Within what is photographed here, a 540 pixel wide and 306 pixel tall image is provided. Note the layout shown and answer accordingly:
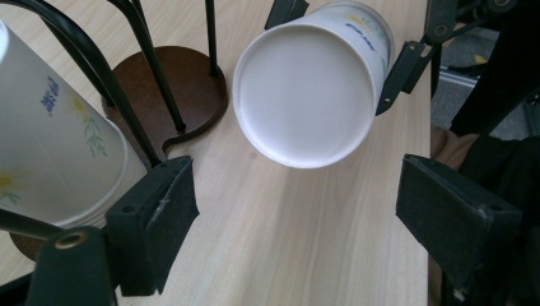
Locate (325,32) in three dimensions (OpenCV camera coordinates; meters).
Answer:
(0.018, -0.039, 0.090)

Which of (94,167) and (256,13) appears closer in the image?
(94,167)

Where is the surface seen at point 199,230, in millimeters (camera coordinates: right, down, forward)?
(-52, 56, 200)

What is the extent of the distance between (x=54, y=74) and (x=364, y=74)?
123 mm

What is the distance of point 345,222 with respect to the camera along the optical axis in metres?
0.21

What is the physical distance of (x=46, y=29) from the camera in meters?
0.28

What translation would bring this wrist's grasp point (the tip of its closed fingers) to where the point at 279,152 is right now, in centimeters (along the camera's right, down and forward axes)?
(-0.6, -0.8, -0.1)

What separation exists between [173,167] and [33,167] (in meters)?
0.07

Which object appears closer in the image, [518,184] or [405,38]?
[518,184]

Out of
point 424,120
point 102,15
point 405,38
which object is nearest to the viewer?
point 424,120

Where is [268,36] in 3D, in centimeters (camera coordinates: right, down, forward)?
(-0.1, -4.1, 9.6)

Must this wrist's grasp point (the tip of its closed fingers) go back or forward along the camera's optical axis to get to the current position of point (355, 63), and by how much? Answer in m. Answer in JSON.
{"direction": "back", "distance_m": 0.022}

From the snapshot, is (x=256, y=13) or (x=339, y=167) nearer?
(x=339, y=167)

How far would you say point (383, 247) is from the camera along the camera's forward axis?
0.20 meters

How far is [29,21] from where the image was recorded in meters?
0.29

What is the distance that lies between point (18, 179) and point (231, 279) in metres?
0.13

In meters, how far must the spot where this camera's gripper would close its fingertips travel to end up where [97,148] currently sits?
0.10

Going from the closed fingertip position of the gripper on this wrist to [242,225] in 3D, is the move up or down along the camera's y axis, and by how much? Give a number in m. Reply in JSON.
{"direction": "down", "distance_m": 0.046}

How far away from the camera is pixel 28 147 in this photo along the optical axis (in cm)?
10.4

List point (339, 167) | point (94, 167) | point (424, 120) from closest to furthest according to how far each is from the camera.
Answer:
1. point (94, 167)
2. point (339, 167)
3. point (424, 120)

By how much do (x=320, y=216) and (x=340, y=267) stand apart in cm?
3.8

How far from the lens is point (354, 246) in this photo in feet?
0.67

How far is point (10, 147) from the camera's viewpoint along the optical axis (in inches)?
3.92

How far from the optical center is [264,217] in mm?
209

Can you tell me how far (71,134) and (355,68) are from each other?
120 mm

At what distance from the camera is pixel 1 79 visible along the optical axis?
0.294ft

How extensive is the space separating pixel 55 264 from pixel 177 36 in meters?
0.29
